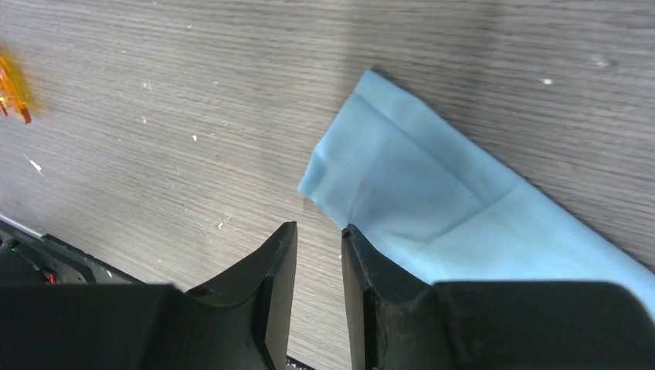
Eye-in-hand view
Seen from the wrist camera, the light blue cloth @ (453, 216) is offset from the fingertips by 0.052 metres right.
